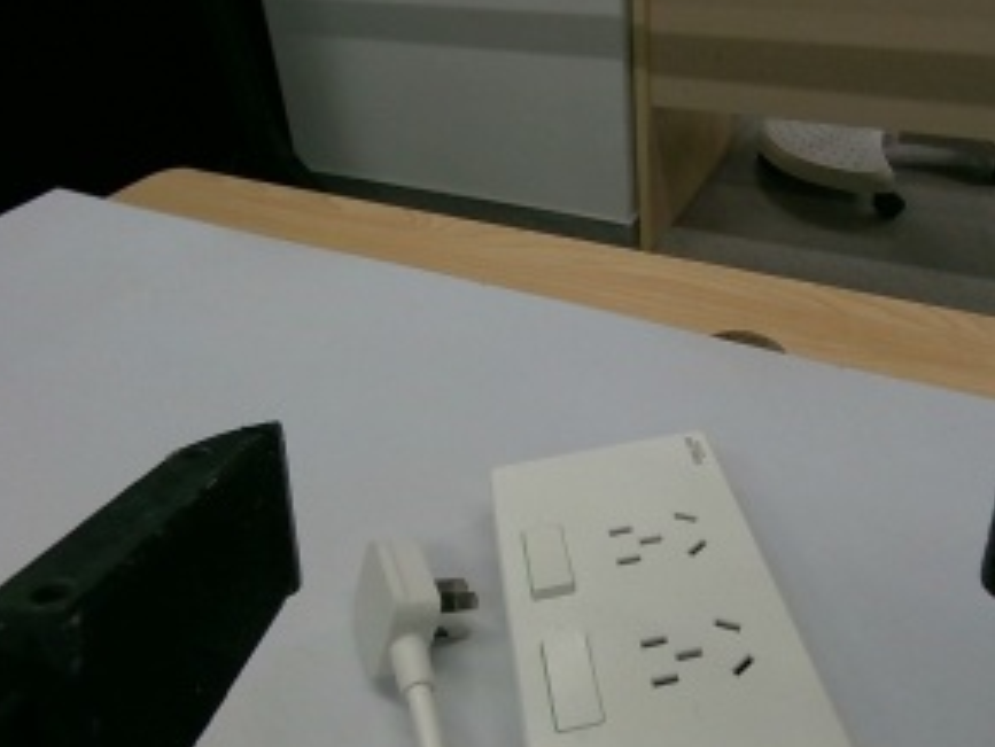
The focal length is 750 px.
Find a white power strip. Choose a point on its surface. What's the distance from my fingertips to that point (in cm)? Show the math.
Where the fingertips would meet: pixel (632, 442), depth ≈ 11.2 cm
White power strip: pixel (673, 700), depth ≈ 21.0 cm
Forward = object depth - fingertip depth = 21.0 - 11.2 = 9.8 cm
Right of the fingertips ≈ 1.9 cm
Down from the fingertips ≈ 7.9 cm
Straight-line distance = sqrt(forward^2 + right^2 + down^2) = sqrt(9.8^2 + 1.9^2 + 7.9^2) = 12.7 cm
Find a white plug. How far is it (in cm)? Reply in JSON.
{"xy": [401, 604], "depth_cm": 22.8}
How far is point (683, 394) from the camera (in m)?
0.35
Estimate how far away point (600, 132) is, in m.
1.49
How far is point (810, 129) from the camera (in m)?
1.84
